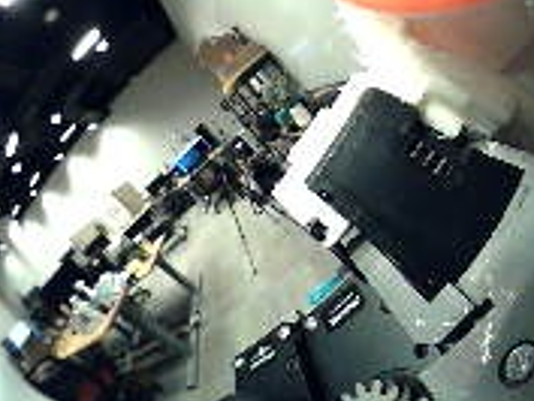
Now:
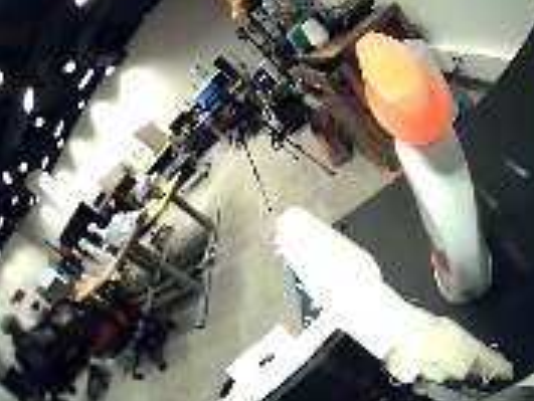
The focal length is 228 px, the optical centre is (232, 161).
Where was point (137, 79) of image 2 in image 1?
[116, 139]
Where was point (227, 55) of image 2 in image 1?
[208, 123]
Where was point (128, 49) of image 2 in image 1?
[112, 109]
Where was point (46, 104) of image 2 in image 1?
[27, 151]
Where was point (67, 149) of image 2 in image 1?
[40, 200]
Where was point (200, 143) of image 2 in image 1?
[176, 206]
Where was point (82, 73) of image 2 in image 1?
[66, 126]
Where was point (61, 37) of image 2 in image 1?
[53, 87]
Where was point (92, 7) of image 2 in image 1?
[86, 63]
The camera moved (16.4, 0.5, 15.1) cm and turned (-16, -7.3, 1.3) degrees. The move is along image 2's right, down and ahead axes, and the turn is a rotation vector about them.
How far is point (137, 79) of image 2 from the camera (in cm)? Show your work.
Same point in image 1: (116, 139)
Lens distortion: too large to triangulate
Depth by eye ≈ 568.6 cm
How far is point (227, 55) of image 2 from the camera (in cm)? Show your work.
Same point in image 1: (208, 123)
Lens distortion: too large to triangulate
Depth by eye ≈ 528.4 cm
